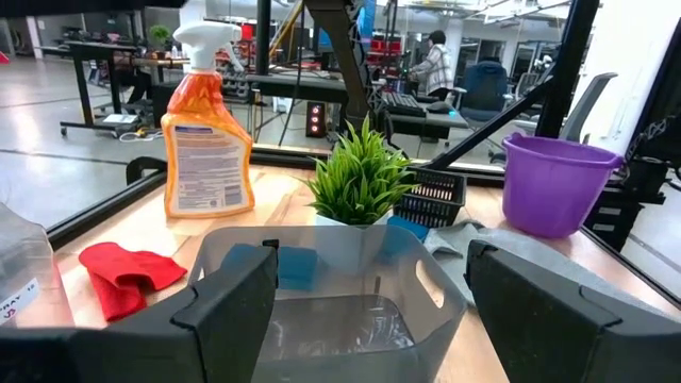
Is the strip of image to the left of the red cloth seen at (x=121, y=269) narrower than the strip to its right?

yes

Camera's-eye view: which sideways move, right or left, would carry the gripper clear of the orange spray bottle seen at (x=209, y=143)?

right

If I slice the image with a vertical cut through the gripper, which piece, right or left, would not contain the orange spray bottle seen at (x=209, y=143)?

right

